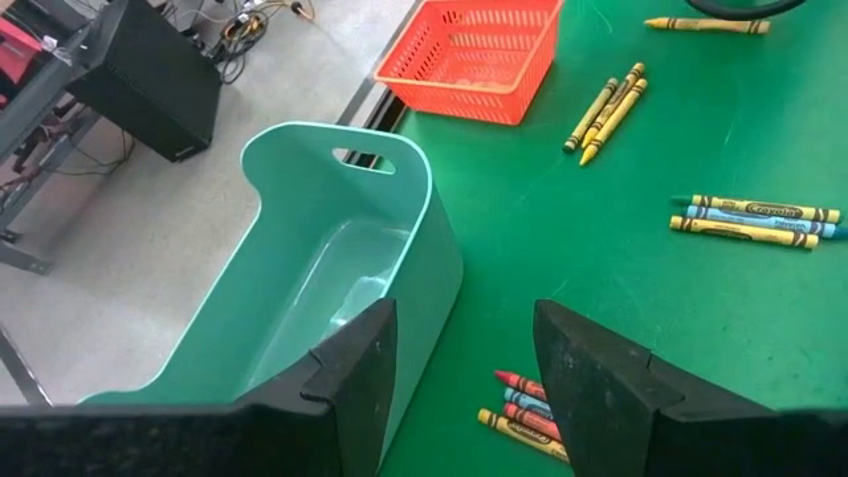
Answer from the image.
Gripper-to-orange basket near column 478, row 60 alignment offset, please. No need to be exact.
4 cm right; 8 cm up.

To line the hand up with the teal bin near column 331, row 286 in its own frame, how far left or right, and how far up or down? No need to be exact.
10 cm left; 11 cm down.

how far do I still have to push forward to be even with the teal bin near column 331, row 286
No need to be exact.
Around 25 cm.

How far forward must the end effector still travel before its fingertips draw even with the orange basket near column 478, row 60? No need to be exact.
Around 39 cm.

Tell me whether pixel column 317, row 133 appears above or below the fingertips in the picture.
Above.

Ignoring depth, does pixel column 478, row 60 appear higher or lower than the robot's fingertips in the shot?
Higher.

